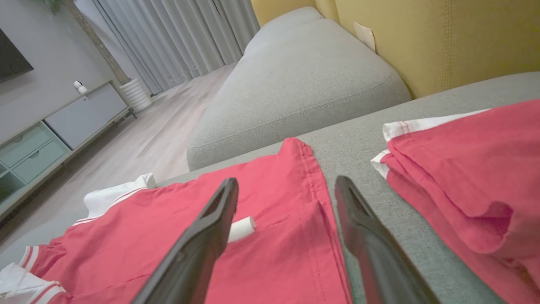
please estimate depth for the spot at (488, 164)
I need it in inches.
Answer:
5.3 inches
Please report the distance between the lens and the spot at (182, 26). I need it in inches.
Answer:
136.6 inches
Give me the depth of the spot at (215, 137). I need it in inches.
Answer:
23.0 inches
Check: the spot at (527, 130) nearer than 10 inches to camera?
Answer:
yep
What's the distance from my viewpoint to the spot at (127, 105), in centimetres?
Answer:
295.9 centimetres
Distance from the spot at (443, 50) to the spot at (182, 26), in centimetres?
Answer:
376.6 centimetres
